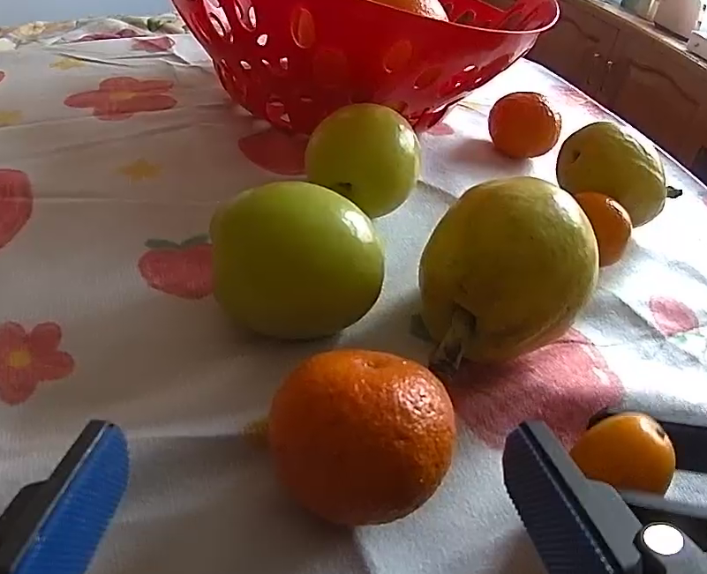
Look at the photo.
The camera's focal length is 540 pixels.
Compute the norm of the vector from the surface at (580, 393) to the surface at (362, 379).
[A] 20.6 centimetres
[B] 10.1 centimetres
B
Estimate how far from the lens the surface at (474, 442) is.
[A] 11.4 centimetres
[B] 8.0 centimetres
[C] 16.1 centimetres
C
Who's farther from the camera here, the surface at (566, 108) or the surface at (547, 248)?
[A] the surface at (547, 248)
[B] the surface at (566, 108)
B
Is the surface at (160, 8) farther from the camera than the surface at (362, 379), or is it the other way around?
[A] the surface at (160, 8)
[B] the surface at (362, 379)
A
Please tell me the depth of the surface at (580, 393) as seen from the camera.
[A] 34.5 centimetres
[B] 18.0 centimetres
B
